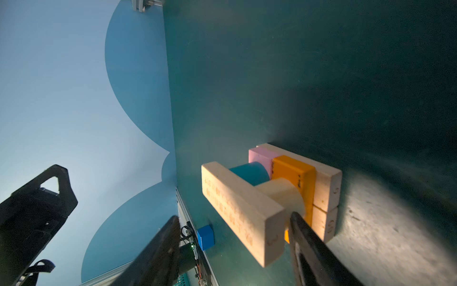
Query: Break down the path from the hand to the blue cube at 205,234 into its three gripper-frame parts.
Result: 5.2 centimetres to the left; 25.8 centimetres down; 15.5 centimetres forward
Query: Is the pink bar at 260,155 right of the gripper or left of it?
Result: Right
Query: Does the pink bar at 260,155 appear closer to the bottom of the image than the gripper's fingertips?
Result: No
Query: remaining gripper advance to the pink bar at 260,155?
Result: About 5.1 centimetres
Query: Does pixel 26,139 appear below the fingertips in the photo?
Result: No
